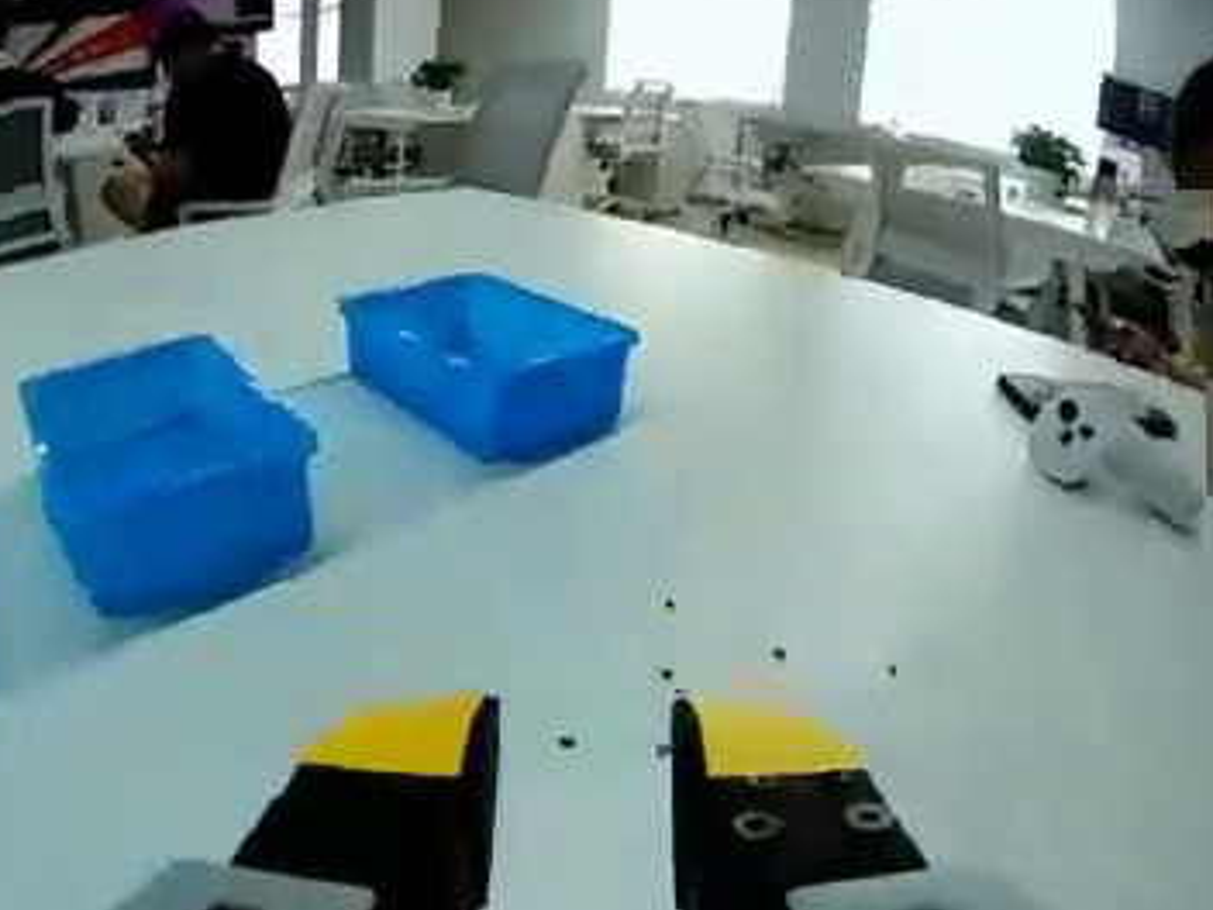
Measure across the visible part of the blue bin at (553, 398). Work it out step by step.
Real span: about 18.5 cm
Opposite edges: (345, 315), (619, 417)
Span in the image = sqrt((619 - 345)^2 + (417 - 315)^2) = 292 px
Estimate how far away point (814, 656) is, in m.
0.260
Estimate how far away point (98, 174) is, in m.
2.029
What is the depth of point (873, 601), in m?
0.291
